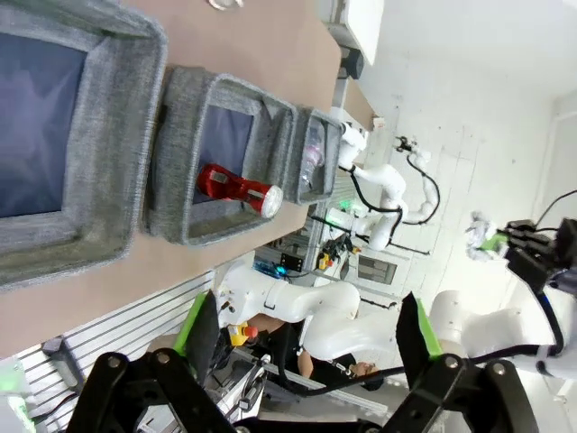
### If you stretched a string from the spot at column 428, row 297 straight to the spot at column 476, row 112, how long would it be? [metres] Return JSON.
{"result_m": 2.10}

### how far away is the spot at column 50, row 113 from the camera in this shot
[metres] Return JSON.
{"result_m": 0.23}

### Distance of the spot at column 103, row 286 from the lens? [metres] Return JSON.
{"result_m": 0.36}

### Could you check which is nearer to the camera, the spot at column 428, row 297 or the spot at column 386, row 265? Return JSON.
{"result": "spot at column 386, row 265"}

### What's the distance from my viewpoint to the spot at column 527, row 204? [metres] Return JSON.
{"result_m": 2.87}

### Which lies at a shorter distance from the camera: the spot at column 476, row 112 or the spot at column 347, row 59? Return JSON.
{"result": "spot at column 347, row 59"}

